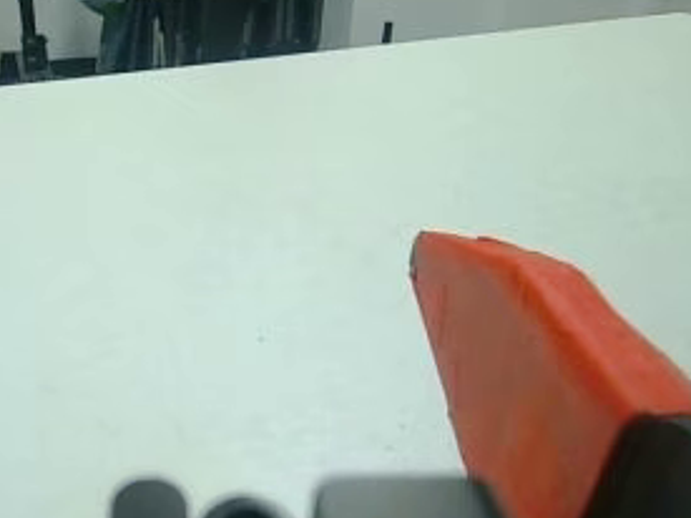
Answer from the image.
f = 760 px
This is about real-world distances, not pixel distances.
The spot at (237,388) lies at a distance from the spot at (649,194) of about 0.231 m.
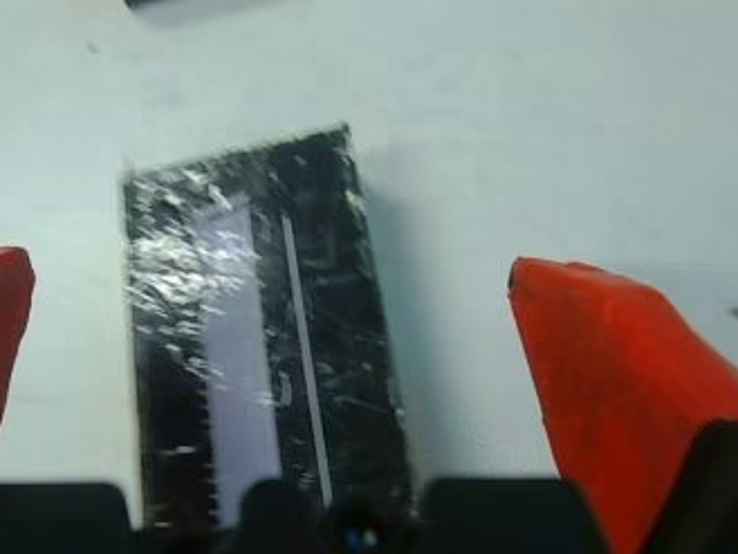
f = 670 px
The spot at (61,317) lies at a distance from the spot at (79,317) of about 0.006 m.
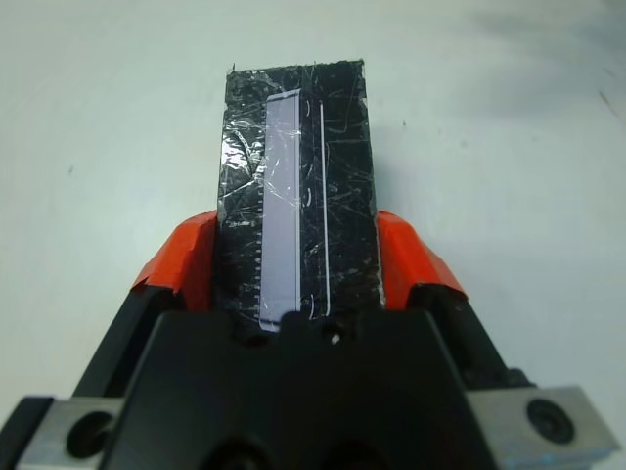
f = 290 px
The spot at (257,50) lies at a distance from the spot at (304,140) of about 0.143 m.
